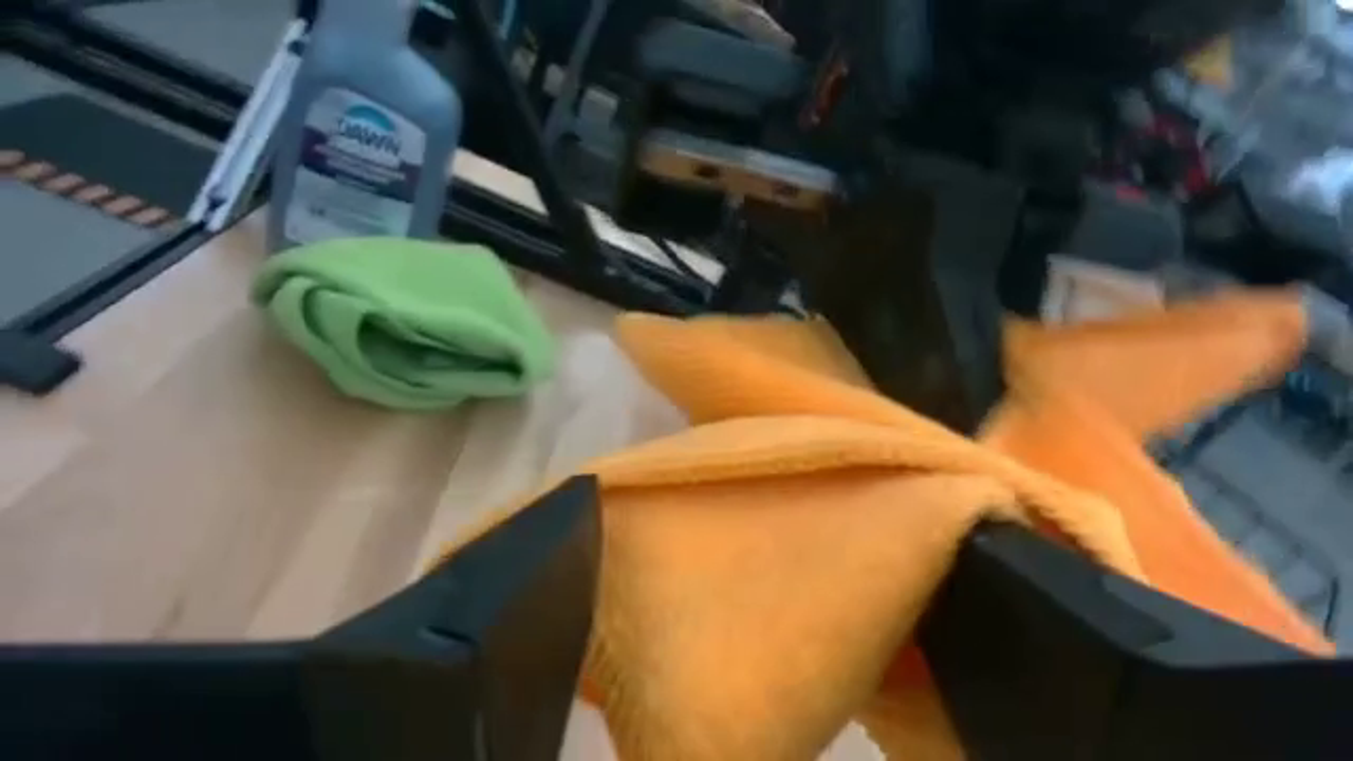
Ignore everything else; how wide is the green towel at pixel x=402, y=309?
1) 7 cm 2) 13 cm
2)
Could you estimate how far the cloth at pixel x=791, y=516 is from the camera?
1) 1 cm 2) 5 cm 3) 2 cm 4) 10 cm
4)
